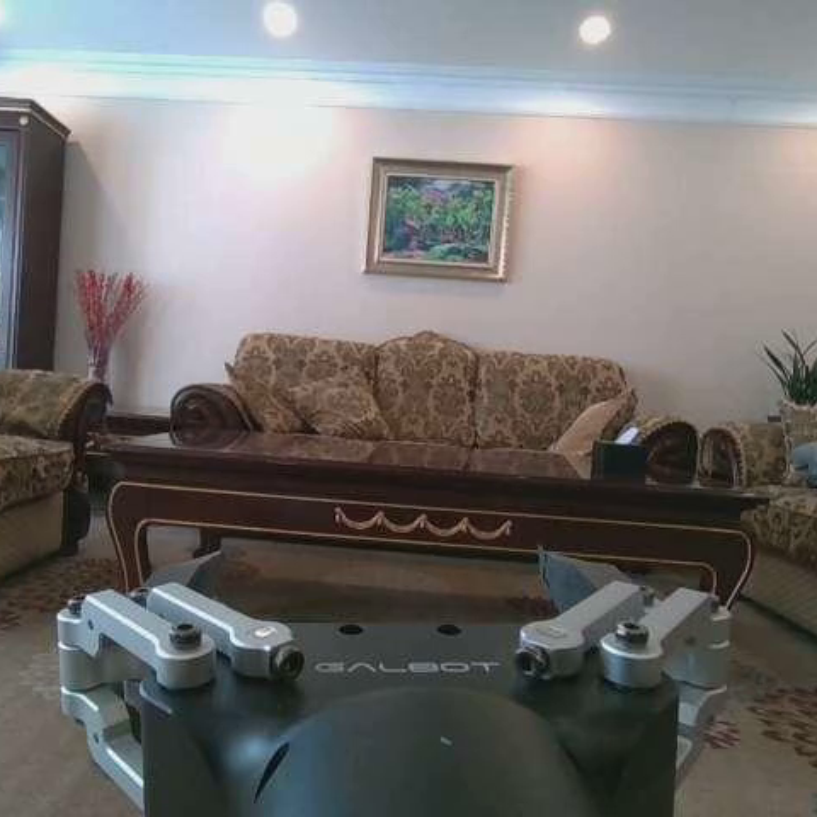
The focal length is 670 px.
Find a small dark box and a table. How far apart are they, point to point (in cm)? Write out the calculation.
Small dark box: at (620, 462), depth ≈ 185.1 cm
Table: at (412, 494), depth ≈ 171.2 cm
Offset across the image ≈ 59.5 cm
Depth offset = 185.1 - 171.2 = 13.9 cm
Total distance = √(offset across the image² + depth offset²) = √(59.5² + 13.9²) = 61.1 cm
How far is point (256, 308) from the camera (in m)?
3.82
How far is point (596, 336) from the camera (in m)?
3.69
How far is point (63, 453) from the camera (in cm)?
219.8
